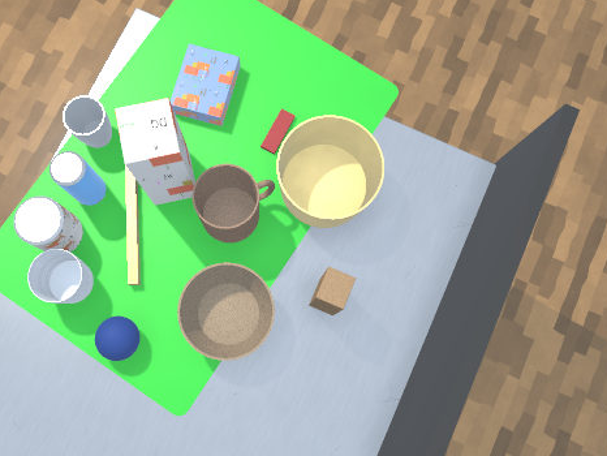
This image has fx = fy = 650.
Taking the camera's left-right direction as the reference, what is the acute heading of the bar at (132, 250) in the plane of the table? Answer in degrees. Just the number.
86
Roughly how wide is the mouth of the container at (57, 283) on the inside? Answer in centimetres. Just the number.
7.8
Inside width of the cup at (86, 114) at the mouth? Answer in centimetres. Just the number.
6.0
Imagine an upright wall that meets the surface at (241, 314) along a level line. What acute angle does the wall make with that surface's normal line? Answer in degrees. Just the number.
0
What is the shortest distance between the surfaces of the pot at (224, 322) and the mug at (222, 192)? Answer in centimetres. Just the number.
4.2
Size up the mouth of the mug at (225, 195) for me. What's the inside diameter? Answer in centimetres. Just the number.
9.2
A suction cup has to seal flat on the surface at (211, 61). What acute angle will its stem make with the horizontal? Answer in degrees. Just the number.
90
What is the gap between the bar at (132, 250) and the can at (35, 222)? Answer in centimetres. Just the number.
7.4
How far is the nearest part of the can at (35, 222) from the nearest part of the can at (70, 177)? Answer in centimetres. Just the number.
2.2
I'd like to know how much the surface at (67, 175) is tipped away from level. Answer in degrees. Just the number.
2
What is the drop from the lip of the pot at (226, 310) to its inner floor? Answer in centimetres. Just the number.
6.9
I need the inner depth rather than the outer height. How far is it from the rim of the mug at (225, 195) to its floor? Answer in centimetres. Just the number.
12.4
